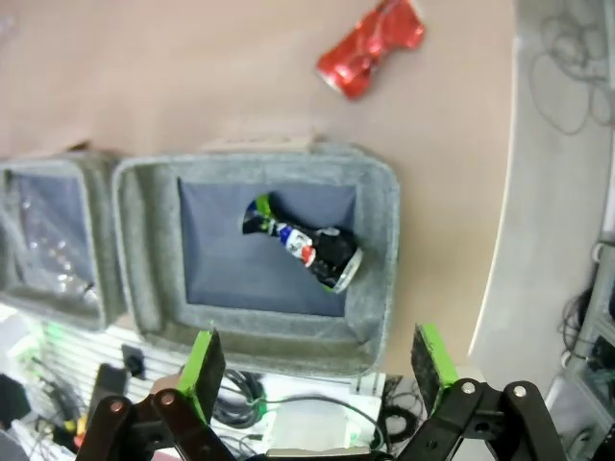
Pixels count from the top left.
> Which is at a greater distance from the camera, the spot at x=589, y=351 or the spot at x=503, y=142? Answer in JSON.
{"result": "spot at x=589, y=351"}
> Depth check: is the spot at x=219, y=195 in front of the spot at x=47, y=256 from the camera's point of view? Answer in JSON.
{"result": true}
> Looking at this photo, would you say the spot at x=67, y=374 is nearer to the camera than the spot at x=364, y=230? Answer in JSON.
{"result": false}
